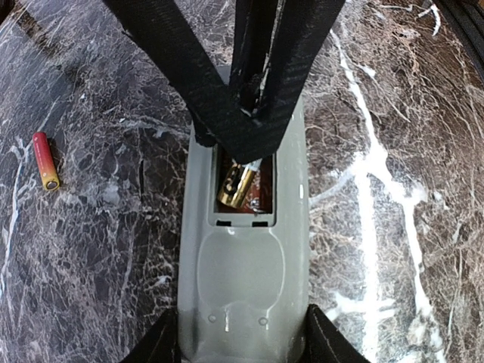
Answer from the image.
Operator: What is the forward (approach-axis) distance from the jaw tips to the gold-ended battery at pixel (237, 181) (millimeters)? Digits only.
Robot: 24
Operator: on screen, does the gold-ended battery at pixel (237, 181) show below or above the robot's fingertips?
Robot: above
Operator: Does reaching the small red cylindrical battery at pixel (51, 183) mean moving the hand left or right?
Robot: left
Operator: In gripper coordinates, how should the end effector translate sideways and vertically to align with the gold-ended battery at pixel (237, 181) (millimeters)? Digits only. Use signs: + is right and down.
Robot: (-2, -49)
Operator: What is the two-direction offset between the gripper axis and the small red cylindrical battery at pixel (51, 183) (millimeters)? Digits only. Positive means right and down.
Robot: (-107, -37)
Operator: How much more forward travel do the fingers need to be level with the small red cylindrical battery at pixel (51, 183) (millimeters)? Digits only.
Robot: 48
